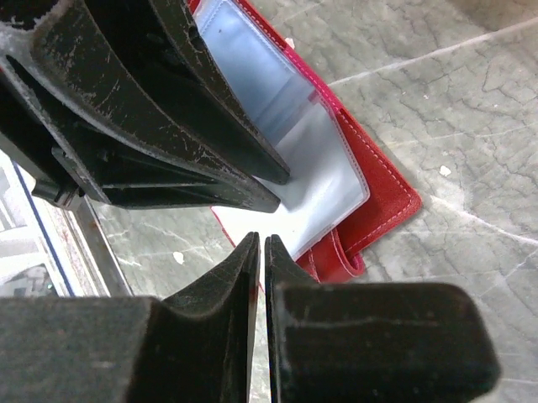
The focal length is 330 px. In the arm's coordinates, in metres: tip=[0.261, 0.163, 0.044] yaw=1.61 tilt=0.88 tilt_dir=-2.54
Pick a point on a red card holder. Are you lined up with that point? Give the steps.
Red card holder: pixel (333, 260)
Spot straight below the gripper: (295, 224)
Offset right in the image ≈ 0.025 m
Offset up in the image ≈ -0.011 m
Image right, in the arm's axes = (cos(yaw), sin(yaw)) = (cos(1.61), sin(1.61)) = (-0.039, 0.999)
Image up, in the arm's axes = (-sin(yaw), cos(yaw)) = (-0.999, -0.039)
Move = offset right × image right + offset up × image up = 0.025 × (-0.039, 0.999) + (-0.011) × (-0.999, -0.039) = (0.010, 0.025) m
Target = tip + move = (0.261, 0.163) + (0.010, 0.025) = (0.271, 0.188) m
Distance to move = √(0.010² + 0.025²) = 0.027 m
Lined up (within 0.02 m)? 0.027 ≥ 0.02, so no
